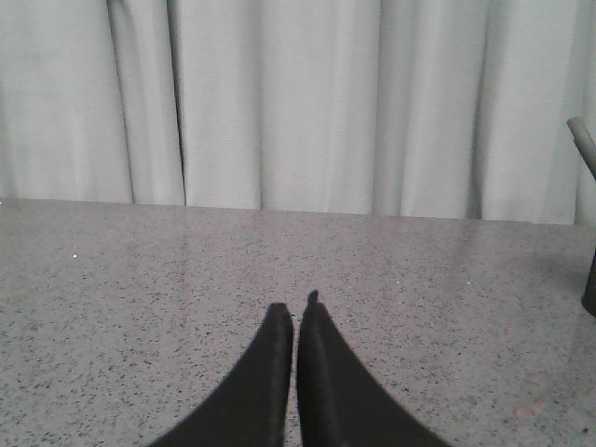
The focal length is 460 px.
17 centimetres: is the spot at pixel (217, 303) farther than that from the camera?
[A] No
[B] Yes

[B] Yes

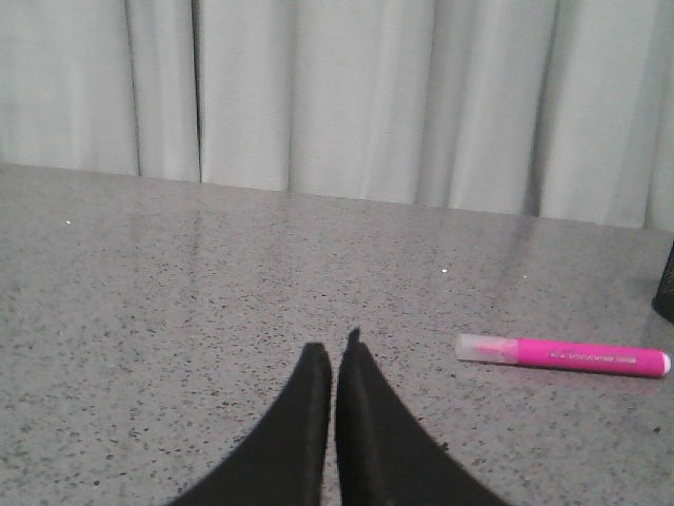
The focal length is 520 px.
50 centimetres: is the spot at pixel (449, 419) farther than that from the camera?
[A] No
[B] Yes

[A] No

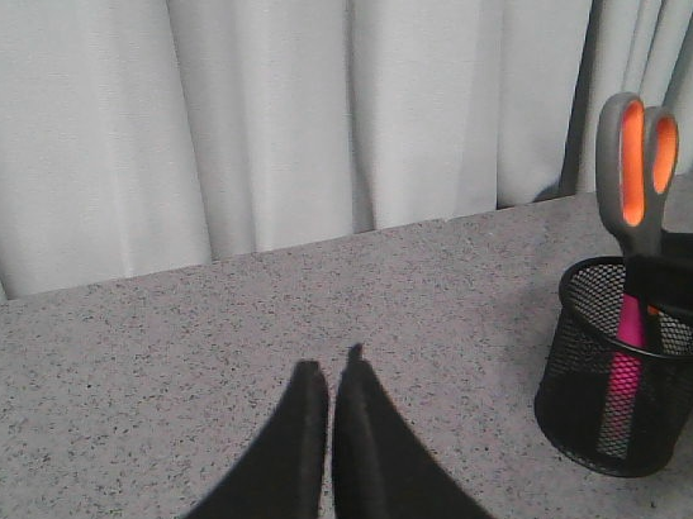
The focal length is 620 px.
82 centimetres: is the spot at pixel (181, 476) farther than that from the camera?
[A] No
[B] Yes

[A] No

